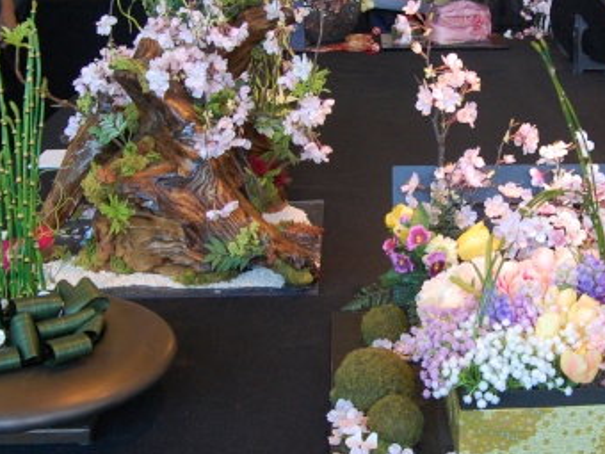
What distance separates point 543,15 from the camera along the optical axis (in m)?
4.18

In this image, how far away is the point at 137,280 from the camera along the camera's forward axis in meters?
1.89

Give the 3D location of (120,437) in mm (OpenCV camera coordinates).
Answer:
(-216, 251, 1401)

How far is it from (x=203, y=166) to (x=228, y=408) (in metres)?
0.54

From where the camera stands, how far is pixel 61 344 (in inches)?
53.6

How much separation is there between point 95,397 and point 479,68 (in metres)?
2.62

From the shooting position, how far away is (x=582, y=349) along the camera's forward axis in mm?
1188

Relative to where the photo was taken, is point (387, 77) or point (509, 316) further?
point (387, 77)

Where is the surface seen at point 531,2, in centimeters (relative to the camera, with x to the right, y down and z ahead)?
(84, -82, 408)

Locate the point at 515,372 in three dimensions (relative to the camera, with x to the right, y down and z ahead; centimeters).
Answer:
(23, 16, 120)

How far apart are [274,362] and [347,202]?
781 mm

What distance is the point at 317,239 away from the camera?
6.67 ft

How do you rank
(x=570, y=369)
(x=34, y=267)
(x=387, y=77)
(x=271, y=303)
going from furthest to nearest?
(x=387, y=77)
(x=271, y=303)
(x=34, y=267)
(x=570, y=369)

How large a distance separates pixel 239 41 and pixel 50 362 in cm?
74

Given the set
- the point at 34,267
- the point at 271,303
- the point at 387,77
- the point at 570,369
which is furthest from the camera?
the point at 387,77

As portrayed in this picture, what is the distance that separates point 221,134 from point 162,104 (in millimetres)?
144

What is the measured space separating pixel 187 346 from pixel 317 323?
201 mm

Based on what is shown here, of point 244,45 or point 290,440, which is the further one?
point 244,45

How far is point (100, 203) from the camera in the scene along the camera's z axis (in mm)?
1928

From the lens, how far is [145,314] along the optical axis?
1500 millimetres

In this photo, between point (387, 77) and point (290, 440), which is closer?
point (290, 440)

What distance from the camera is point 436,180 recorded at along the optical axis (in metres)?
1.58

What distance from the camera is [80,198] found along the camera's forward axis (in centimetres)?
205
